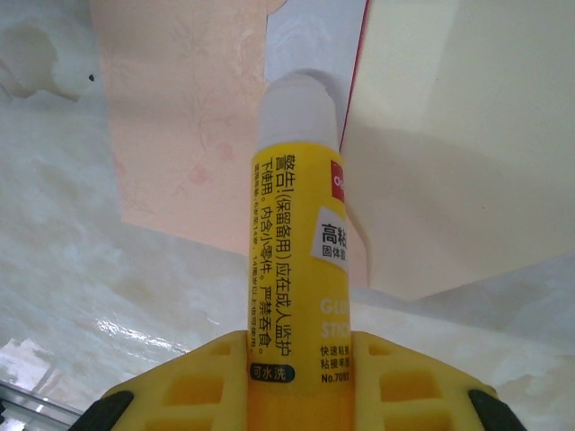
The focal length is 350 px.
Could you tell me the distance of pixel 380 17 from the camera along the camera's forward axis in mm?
93

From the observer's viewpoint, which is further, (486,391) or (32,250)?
(32,250)

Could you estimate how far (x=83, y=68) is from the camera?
5.09 inches

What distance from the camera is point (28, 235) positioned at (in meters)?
0.193

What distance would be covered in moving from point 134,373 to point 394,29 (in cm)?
24.8

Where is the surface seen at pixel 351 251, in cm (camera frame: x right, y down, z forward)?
(2.4, 1.2, 13.3)

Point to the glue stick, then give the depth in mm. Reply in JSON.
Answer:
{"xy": [296, 225], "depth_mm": 77}

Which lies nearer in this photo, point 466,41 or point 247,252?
point 466,41

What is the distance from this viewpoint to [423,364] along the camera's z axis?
6.8cm

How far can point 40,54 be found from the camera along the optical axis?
132 millimetres

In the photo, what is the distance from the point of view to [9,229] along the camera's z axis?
19.5 cm

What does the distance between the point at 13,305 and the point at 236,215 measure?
8.02 inches

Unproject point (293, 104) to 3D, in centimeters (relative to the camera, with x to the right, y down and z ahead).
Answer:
(0.1, -2.8, 8.6)

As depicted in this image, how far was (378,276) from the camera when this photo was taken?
135mm

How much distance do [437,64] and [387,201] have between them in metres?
0.044

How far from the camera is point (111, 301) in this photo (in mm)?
200

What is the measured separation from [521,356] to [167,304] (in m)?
0.162

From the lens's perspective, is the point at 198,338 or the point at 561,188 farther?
the point at 198,338

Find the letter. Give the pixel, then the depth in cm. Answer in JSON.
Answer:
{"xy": [310, 37], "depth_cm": 10.0}
